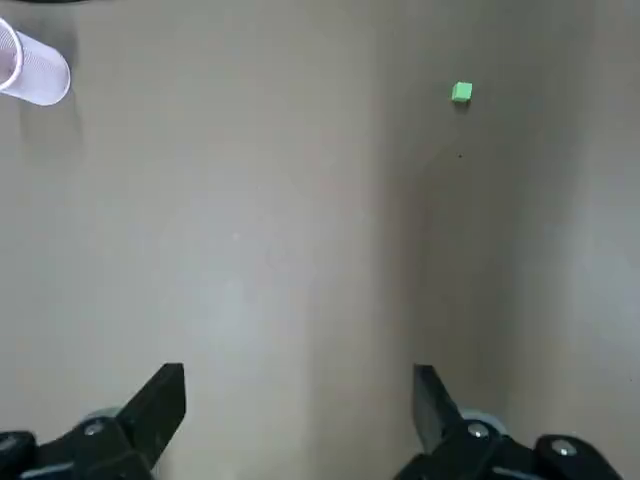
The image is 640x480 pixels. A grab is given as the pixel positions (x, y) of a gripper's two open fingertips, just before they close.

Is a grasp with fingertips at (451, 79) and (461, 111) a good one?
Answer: Yes

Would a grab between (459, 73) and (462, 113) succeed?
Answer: Yes

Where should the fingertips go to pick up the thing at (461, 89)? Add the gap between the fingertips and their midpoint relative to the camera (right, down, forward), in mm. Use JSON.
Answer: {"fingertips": [[444, 94], [476, 93]], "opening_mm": 44, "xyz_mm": [196, -215, 546]}

